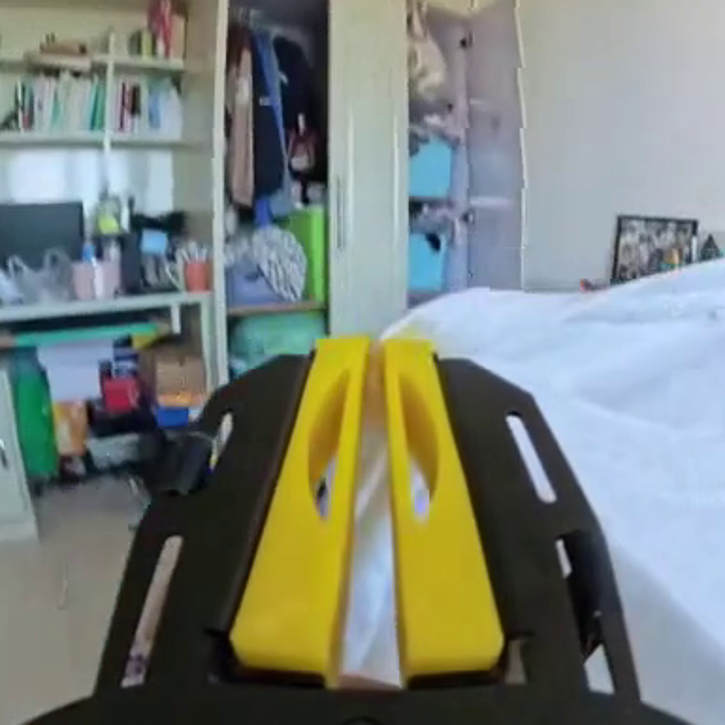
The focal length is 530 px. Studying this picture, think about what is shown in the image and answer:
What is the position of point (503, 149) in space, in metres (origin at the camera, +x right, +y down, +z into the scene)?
(0.732, -1.097, 2.527)

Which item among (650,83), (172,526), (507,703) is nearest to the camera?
(507,703)

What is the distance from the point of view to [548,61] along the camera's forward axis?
2.180 m

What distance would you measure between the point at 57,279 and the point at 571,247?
2.222m

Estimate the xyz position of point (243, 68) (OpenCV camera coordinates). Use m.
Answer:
(-0.514, -1.236, 1.989)

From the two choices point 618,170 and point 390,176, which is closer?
point 618,170

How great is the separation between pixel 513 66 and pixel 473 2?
1.678ft

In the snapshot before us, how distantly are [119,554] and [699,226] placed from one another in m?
2.596

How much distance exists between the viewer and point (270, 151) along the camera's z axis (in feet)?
7.083

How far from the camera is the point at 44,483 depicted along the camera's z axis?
2.332 metres

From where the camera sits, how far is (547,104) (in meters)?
2.251

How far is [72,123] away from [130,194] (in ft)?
1.432

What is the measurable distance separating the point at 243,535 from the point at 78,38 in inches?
108.78

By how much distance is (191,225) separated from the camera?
2219mm

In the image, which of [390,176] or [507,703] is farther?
[390,176]

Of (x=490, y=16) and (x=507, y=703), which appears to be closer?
(x=507, y=703)

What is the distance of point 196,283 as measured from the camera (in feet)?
6.824

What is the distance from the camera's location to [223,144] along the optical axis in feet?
6.558

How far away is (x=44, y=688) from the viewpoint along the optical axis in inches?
46.04

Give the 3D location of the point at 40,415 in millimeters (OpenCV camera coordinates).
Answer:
(-1370, 240, 2006)

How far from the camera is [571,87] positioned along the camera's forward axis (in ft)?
6.940

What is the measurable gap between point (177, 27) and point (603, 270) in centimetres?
228.4

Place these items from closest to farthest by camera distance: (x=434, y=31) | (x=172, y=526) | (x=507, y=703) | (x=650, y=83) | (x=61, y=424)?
(x=507, y=703) → (x=172, y=526) → (x=650, y=83) → (x=61, y=424) → (x=434, y=31)
